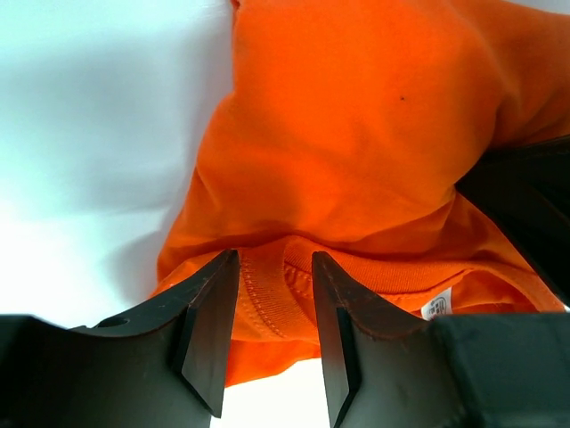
Query: Straight-line distance, point (x=555, y=209) to point (x=27, y=77)? Measure in m.
Result: 0.201m.
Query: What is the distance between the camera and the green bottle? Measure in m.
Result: Green bottle not visible.
Query: Which one's further back, point (x=182, y=55) or point (x=280, y=340)?
Result: Point (x=280, y=340).
Query: Point to the small white tag.
Result: (x=435, y=305)
